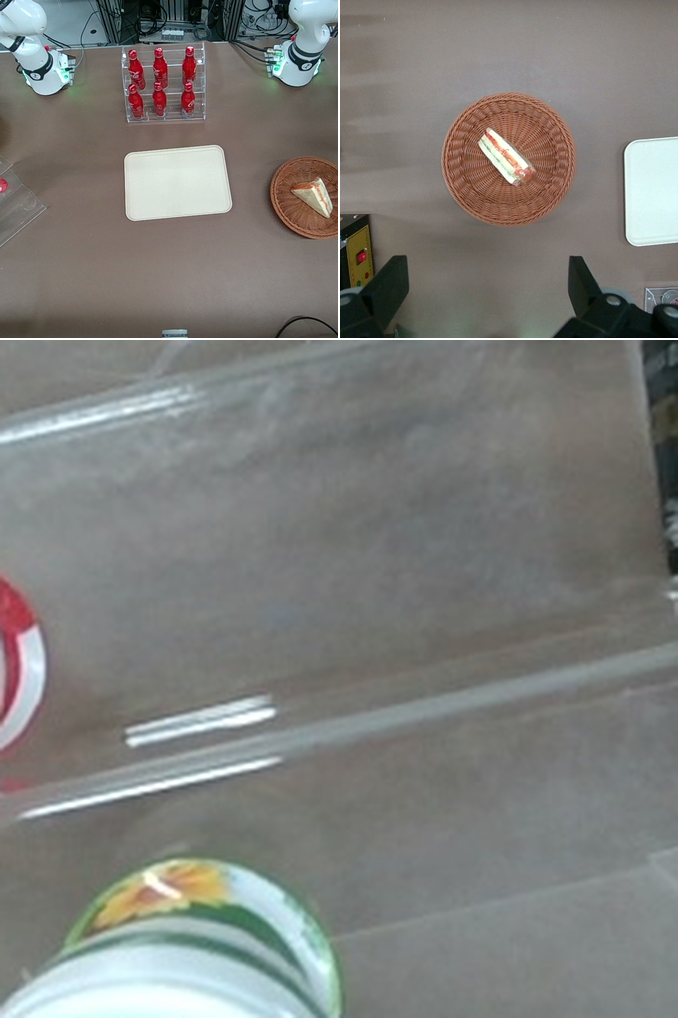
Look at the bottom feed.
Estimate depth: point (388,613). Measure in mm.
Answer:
292
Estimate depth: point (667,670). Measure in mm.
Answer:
228
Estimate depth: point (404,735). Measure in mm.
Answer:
228
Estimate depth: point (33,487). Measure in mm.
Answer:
283
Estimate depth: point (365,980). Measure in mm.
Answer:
229
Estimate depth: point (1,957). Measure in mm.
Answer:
226
